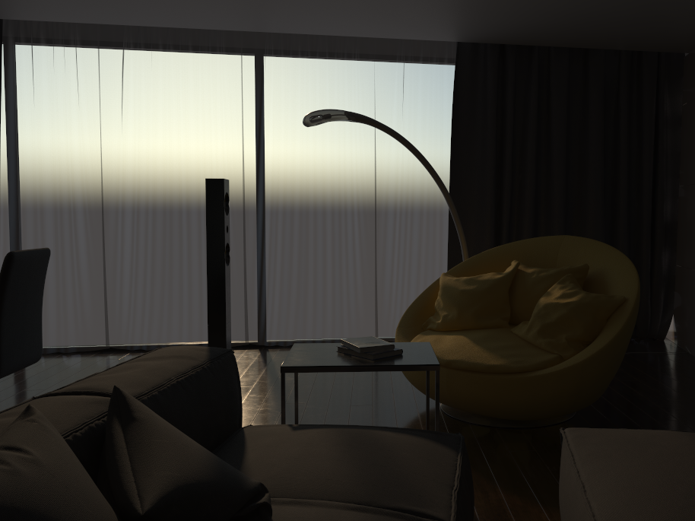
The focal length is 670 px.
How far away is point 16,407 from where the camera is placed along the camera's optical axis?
1.73m

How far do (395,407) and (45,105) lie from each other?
12.2ft

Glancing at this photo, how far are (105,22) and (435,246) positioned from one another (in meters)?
3.05

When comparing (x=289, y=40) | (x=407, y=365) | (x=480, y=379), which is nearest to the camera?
(x=407, y=365)

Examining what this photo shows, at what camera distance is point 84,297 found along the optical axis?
566 cm

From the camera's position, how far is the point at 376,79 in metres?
5.70

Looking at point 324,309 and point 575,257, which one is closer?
point 575,257

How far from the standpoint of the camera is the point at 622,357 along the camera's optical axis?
129 inches

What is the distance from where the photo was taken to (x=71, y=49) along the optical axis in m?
5.51

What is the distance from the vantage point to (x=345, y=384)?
4503mm

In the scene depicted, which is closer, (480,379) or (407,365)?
(407,365)

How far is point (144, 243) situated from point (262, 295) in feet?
3.40

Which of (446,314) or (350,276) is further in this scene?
(350,276)

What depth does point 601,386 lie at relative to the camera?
10.6 feet

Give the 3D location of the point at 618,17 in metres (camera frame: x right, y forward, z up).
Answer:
(1.87, 4.42, 1.68)

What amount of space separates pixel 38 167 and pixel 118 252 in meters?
0.87

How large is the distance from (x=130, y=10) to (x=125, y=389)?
362 centimetres

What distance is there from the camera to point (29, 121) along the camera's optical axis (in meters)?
5.59

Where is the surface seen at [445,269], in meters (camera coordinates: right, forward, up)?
(0.87, 5.84, -0.08)

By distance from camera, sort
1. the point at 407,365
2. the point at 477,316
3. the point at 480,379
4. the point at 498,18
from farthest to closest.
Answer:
1. the point at 498,18
2. the point at 477,316
3. the point at 480,379
4. the point at 407,365

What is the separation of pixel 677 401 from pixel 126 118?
4550 mm

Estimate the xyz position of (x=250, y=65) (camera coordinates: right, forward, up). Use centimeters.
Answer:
(-79, 563, 160)

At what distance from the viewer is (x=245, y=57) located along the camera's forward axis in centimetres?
563
